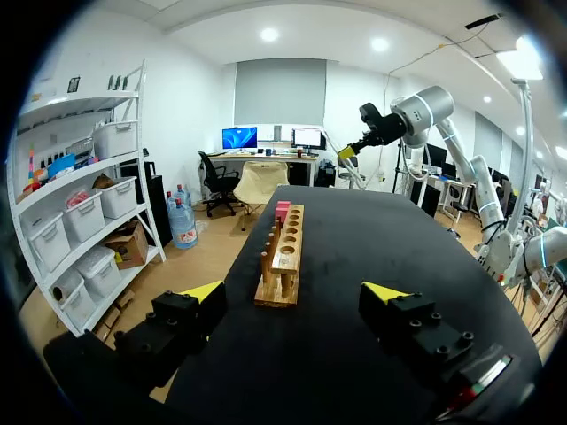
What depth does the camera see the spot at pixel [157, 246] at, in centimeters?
132.8 cm from the camera.
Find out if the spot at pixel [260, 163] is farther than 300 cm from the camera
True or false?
False.
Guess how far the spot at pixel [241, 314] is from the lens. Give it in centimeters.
I'd say 25.2 cm.
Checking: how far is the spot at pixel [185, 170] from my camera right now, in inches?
Depth: 90.9 in.
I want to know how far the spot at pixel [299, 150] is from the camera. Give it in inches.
Depth: 95.2 in.
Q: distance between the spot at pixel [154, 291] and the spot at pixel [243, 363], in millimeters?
Close to 1382 mm.
